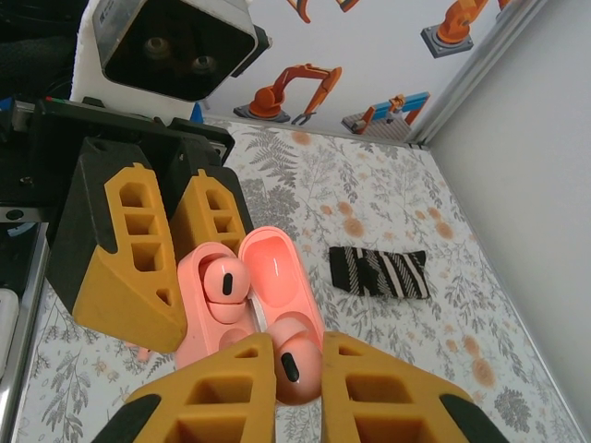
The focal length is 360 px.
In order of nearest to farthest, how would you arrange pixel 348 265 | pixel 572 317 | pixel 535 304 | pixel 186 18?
pixel 186 18, pixel 348 265, pixel 572 317, pixel 535 304

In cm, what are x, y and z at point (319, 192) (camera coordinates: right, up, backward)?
(4.0, 5.0, -64.6)

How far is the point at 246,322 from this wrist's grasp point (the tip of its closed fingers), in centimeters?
3.5

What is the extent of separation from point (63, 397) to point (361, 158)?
61.4 centimetres

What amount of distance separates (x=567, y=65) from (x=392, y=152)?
33.6 centimetres

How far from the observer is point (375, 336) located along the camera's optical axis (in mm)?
514

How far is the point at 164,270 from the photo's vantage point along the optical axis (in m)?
0.123

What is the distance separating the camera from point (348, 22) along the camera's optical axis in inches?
25.36

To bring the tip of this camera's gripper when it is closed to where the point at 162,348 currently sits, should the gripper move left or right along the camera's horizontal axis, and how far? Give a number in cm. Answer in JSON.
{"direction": "left", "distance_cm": 4.5}

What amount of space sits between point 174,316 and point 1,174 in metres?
0.088

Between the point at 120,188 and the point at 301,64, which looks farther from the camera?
the point at 301,64

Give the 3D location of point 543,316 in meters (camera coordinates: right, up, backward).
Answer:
(0.443, -0.171, -0.646)

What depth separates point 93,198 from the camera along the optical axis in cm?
11.8

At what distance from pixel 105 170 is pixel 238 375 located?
9.2 cm

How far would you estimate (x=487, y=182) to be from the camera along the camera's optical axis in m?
0.774

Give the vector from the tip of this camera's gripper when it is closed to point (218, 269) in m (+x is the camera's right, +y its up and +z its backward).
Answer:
(-0.026, 0.019, -0.023)

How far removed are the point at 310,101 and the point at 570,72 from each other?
470 millimetres

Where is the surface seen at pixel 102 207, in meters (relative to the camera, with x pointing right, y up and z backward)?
(-0.064, 0.004, -0.119)

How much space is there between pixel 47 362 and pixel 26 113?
33.8 centimetres

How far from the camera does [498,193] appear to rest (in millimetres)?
747

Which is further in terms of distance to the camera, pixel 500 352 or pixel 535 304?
pixel 535 304

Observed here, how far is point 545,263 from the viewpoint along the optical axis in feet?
2.129

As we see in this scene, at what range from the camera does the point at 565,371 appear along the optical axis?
60.8cm

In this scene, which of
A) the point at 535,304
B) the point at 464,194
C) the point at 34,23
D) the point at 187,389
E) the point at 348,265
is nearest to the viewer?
the point at 187,389

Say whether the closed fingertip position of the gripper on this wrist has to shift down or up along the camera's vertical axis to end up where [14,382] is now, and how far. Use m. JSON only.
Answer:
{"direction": "down", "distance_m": 0.120}

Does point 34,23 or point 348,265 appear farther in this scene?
point 348,265

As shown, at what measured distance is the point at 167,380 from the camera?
69mm
